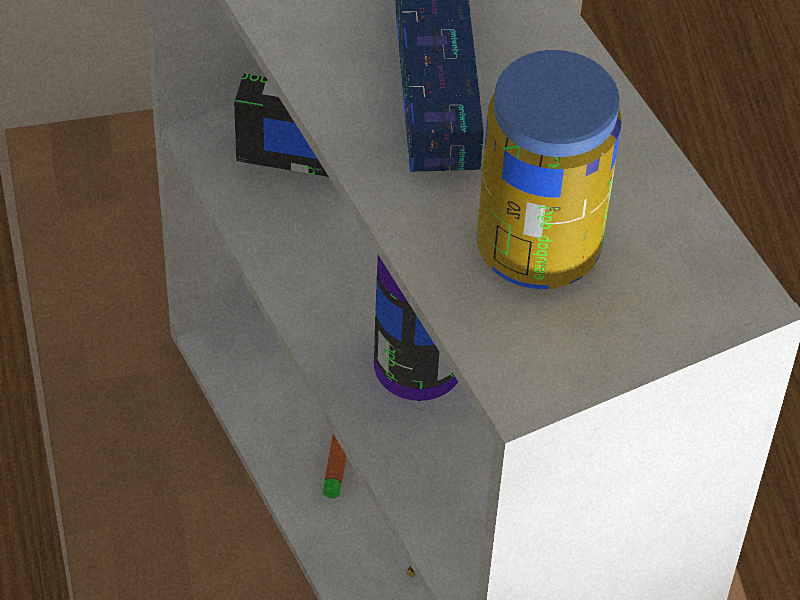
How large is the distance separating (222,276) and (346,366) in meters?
0.337

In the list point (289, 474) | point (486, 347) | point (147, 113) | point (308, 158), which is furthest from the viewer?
point (147, 113)

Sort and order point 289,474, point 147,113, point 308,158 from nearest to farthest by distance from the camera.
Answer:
point 308,158
point 289,474
point 147,113

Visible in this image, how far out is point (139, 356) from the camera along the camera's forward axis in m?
2.076

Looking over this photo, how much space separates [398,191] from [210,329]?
63.7 cm

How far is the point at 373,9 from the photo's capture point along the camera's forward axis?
1.560m

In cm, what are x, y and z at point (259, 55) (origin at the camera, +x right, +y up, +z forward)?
(-8.9, 15.6, 153.5)

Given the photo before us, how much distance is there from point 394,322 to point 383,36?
0.210 metres

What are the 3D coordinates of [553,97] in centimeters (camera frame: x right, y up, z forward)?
(8.5, 11.2, 133.8)

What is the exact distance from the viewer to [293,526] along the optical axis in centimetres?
196.6

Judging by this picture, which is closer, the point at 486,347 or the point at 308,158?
the point at 486,347

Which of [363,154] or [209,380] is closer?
[363,154]

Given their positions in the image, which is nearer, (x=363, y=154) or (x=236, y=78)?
(x=363, y=154)

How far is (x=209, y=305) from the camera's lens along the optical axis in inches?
81.15

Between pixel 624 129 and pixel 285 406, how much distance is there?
0.612m

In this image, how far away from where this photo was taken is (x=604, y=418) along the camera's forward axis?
55.07 inches

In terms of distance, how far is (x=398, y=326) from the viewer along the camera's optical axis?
164.7 cm

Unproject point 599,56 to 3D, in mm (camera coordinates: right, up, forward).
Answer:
(128, 156, 1542)

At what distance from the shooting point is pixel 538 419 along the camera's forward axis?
1.375 m

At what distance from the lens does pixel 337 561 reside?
194.8 centimetres

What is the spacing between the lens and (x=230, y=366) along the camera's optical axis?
205.8cm

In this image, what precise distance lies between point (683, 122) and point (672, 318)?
205.4 centimetres

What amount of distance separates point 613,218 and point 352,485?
1.934ft
